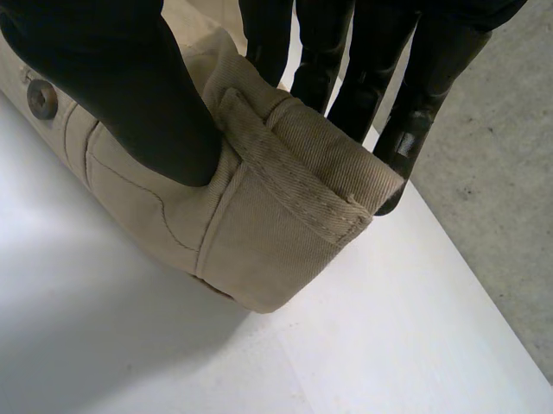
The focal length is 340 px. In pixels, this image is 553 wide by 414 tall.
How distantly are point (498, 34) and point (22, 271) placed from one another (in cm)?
75.1

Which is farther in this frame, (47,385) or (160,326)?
(160,326)

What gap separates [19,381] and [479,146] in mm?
708

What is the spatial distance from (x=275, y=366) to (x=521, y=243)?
0.58m

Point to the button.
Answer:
(39,97)

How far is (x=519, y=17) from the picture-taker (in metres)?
0.57

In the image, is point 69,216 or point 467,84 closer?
point 69,216

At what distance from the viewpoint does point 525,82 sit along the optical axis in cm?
57.3

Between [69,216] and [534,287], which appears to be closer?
[69,216]

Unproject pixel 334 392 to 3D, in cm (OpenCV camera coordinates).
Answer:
(4.3, 13.2, 23.7)

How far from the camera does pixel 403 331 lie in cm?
34.5

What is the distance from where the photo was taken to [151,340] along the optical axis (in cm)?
17.6

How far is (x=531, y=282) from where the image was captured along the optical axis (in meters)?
0.59

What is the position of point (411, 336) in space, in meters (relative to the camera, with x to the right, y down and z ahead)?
(0.144, 0.138, 0.352)

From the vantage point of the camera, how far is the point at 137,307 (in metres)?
0.18

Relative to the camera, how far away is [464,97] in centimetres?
63.2

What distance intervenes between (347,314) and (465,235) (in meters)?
0.46

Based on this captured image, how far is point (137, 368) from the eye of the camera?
16.4 cm
